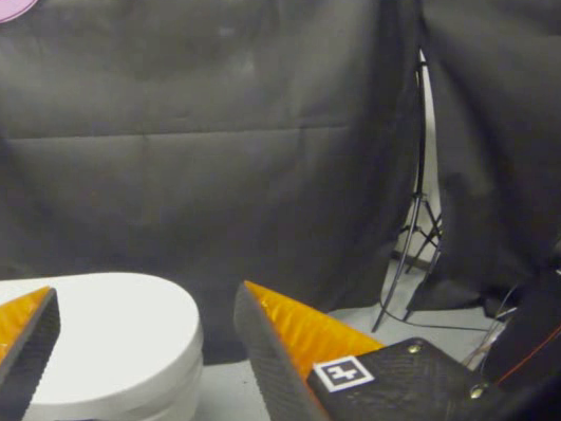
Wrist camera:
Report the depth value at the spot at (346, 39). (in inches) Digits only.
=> 31.1
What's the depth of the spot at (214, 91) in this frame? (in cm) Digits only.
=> 70.9
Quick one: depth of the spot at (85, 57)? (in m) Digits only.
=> 0.592
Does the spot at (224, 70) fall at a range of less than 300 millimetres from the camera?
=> No.
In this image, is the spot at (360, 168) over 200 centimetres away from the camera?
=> No.
